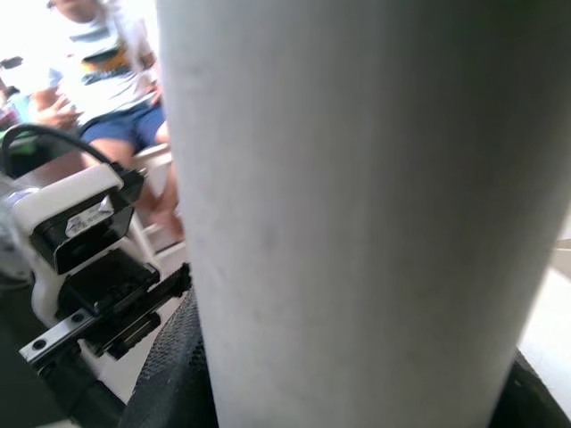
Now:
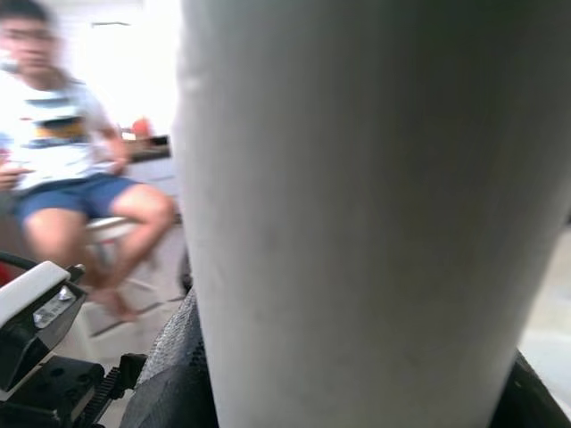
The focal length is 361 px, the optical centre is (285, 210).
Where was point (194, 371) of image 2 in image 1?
on the gripper
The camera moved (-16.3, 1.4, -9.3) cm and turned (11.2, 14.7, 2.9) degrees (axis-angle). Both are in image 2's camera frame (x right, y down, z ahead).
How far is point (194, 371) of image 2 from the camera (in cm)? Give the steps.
In image 1: it moves with the camera, so can't triangulate
Depth ≈ 6.3 cm
